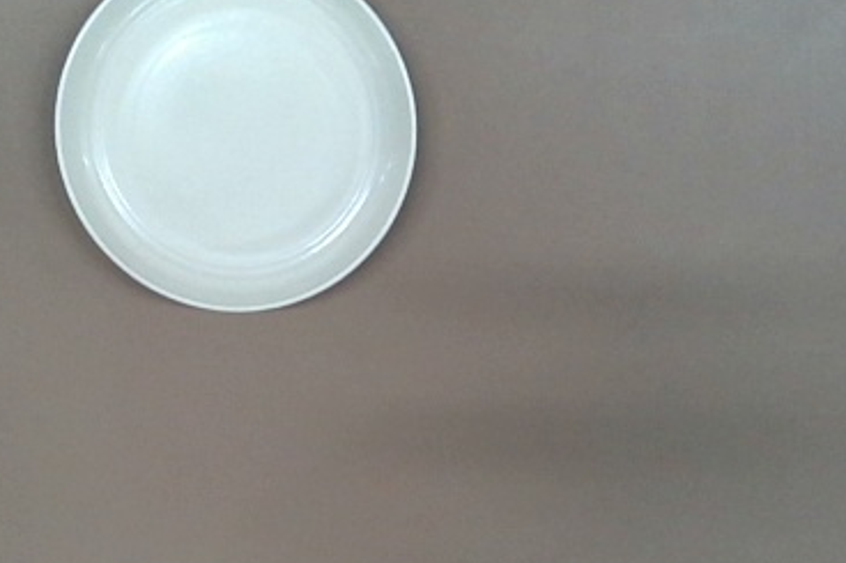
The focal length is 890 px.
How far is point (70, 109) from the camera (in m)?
0.49
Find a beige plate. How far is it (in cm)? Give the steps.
Location: (233, 127)
Edges: (54, 129), (417, 129)
Size in the image = 417 - 54 = 363 px
Actual size ≈ 20.1 cm
Distance = focal length × actual size / size in the image = 890 × 20.1 / 363 = 49.3 cm
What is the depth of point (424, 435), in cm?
57.4
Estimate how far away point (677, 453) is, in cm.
58.4
